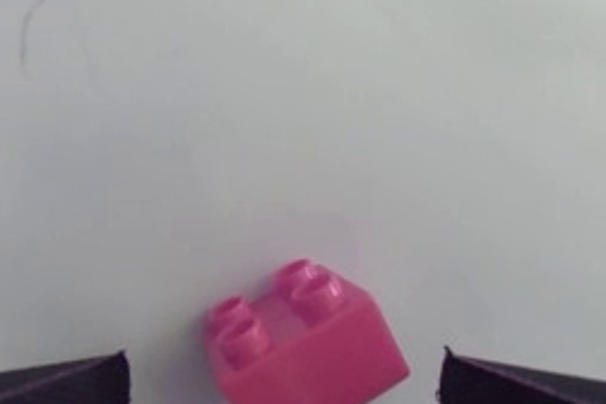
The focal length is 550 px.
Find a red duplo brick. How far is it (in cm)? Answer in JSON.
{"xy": [306, 357], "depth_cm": 10.1}
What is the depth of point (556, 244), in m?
0.147
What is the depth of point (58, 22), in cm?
10.9
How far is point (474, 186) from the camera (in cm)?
13.8
